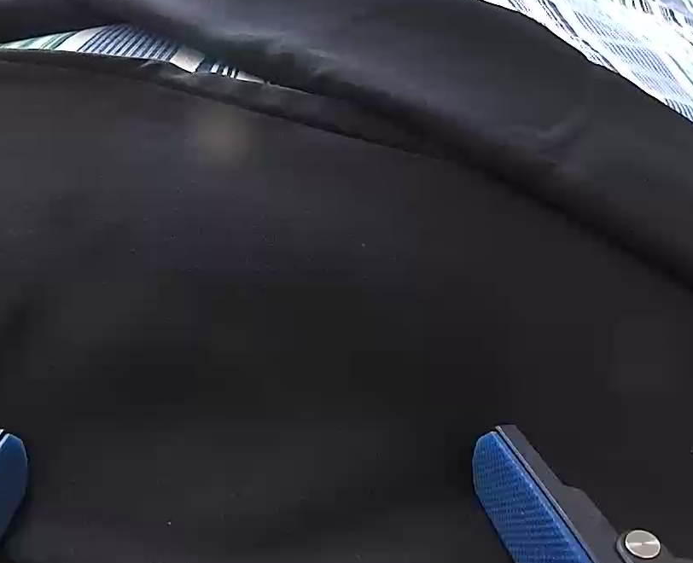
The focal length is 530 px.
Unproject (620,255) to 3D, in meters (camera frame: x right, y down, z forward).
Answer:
(0.095, -0.009, 0.163)

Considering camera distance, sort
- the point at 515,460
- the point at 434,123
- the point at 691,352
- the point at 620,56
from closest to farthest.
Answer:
the point at 515,460
the point at 691,352
the point at 434,123
the point at 620,56

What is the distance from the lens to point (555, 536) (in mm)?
79

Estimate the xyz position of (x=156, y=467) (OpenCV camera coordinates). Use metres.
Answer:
(-0.040, 0.041, 0.104)

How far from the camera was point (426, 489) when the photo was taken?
11.1 cm

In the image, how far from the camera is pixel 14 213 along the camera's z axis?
0.14 metres

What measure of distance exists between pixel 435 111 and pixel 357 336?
9.7 cm

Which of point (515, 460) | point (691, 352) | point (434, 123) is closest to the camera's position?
point (515, 460)

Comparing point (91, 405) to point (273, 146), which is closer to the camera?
point (91, 405)

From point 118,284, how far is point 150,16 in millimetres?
165

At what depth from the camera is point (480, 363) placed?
13.2 centimetres

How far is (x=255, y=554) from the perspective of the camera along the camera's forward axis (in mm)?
96

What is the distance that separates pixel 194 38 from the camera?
211 mm

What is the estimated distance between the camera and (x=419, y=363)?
128mm

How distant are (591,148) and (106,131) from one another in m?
0.18

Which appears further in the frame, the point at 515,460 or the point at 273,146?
the point at 273,146

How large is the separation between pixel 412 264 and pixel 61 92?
15.2 centimetres

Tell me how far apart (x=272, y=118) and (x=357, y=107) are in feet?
0.10

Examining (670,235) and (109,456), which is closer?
(109,456)

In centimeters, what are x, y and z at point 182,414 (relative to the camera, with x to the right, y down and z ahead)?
(-3.7, 3.1, 11.3)

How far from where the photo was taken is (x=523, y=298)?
0.14 meters

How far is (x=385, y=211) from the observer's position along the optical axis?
0.16 m

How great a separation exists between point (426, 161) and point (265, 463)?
0.11m
